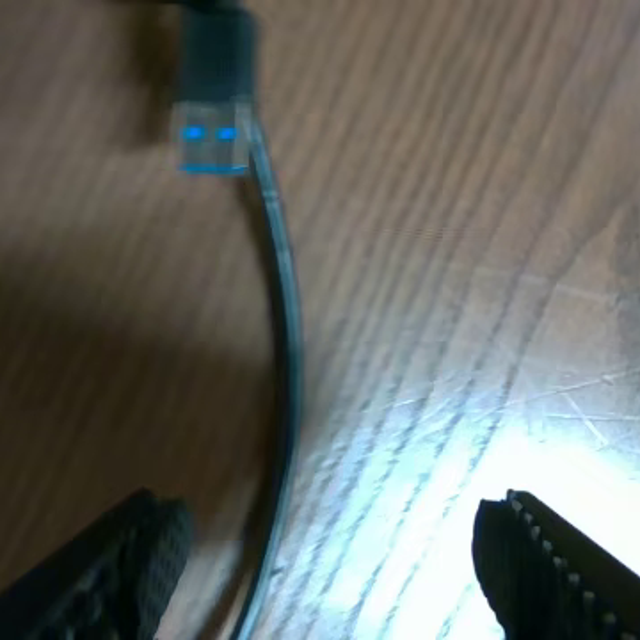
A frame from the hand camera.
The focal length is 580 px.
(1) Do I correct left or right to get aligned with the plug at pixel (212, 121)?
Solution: Left
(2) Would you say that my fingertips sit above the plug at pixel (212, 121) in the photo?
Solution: No
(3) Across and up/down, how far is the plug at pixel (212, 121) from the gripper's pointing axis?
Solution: Left by 2.3 centimeters, up by 5.7 centimeters
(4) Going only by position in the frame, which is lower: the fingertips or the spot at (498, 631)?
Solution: The spot at (498, 631)
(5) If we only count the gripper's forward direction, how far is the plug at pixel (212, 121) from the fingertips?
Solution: 5.0 centimeters
